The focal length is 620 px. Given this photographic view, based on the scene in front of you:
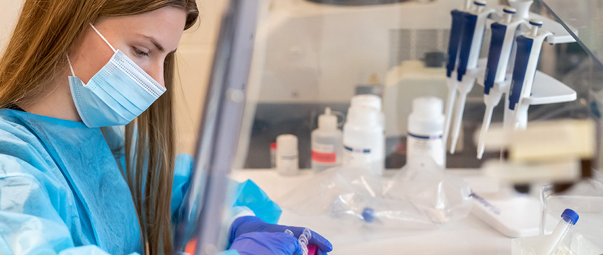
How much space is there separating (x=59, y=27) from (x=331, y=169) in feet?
2.11

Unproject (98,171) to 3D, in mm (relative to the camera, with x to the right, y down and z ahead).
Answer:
(-344, 74, 1098)

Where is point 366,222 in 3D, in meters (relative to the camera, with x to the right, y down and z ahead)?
(0.13, 0.19, 1.27)

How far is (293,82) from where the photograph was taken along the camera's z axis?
160 centimetres

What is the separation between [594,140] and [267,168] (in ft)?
2.77

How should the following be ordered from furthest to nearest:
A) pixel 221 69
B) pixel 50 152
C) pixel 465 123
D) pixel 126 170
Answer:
pixel 465 123 → pixel 126 170 → pixel 50 152 → pixel 221 69

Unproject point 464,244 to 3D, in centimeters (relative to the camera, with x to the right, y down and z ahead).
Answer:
(31, 22, 117)

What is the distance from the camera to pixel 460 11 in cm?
128

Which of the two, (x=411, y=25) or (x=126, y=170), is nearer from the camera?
(x=126, y=170)

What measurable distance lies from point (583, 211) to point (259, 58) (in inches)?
27.1

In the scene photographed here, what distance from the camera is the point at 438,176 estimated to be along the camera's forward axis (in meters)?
1.30

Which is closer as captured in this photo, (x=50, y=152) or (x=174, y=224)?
(x=50, y=152)

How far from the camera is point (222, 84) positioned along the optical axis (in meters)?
0.54

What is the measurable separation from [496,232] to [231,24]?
0.88 m

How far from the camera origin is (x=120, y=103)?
1012 millimetres

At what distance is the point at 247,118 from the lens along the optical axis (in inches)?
23.0

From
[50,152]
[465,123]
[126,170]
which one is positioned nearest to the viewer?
[50,152]

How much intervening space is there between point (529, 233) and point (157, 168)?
72 cm

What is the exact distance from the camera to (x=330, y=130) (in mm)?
1486

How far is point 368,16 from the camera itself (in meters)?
1.51

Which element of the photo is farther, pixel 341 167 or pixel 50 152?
pixel 341 167

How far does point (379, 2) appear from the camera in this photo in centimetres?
146

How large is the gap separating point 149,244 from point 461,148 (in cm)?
74
